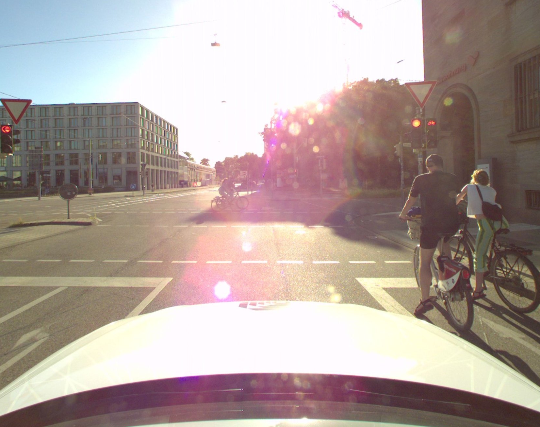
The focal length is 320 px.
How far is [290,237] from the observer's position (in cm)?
916

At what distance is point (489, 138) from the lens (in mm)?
10449

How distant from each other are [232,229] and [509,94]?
946cm

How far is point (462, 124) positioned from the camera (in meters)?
13.7

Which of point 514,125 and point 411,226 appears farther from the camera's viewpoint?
point 514,125

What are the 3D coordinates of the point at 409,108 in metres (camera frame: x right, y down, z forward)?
(18.49, -13.79, 41.60)

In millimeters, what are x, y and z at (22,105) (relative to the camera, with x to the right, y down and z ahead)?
(-7201, -3074, 8691)

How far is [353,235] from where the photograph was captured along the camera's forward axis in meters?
9.46

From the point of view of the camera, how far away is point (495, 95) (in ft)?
32.8

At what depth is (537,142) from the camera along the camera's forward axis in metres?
8.65

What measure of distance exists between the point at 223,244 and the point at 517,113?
9217mm

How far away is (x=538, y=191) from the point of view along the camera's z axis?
8.89 m

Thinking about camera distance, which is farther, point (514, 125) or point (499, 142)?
point (499, 142)

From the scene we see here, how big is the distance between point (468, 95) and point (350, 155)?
32.8m

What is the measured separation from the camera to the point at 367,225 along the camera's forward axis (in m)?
11.5

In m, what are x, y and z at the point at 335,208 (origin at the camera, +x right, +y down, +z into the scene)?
(3.67, -0.34, 18.31)

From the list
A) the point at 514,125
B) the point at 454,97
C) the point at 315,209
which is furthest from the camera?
the point at 315,209

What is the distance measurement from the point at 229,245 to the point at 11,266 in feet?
14.4

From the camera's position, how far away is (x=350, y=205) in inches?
779

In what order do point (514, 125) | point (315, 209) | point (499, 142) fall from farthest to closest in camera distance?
point (315, 209)
point (499, 142)
point (514, 125)

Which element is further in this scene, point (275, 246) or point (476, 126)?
point (476, 126)

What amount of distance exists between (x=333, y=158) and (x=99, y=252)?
39.7m

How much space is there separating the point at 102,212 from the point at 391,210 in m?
15.2
